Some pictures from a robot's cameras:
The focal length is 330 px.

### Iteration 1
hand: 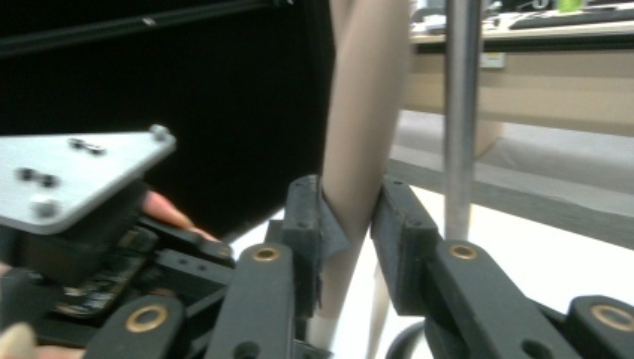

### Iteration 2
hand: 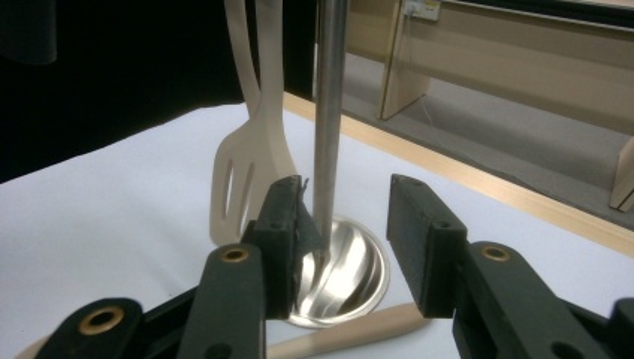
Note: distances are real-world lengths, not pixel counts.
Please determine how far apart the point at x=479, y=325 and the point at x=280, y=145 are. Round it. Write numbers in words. Fourteen centimetres.
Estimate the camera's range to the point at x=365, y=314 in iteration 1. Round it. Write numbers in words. Forty centimetres.
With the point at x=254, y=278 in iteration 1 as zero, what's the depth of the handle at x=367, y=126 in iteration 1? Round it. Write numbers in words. Two centimetres.
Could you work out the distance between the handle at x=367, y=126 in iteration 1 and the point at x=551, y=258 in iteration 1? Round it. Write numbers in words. Forty-seven centimetres.
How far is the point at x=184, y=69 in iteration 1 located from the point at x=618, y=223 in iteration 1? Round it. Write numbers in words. One hundred sixty centimetres.
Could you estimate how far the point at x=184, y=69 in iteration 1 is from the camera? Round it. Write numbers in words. Eighty-eight centimetres.
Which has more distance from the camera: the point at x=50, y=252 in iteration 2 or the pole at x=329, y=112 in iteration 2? The point at x=50, y=252 in iteration 2.
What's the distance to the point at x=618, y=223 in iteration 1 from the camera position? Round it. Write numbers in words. One hundred twenty-one centimetres.
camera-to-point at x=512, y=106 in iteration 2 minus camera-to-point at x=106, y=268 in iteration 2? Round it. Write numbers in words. One hundred sixty-five centimetres.
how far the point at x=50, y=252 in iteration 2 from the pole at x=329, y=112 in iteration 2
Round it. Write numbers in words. Thirty-three centimetres.
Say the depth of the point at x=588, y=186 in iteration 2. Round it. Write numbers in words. One hundred forty centimetres.
